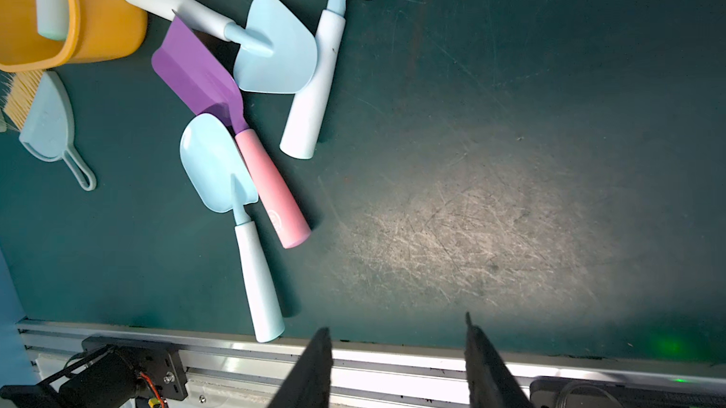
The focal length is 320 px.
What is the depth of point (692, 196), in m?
0.185
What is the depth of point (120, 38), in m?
0.285
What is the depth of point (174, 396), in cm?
40.3
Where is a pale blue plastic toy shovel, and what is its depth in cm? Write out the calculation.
Location: (212, 161)
Edge pixels: (194, 117), (283, 329)
Size in the image = √((283 − 194)² + (329 − 117)²) = 230 px
Physical size ≈ 20.1 cm
Distance from the camera = focal length × physical size ÷ size in the image = 320 × 20.1 ÷ 230 = 28.0 cm
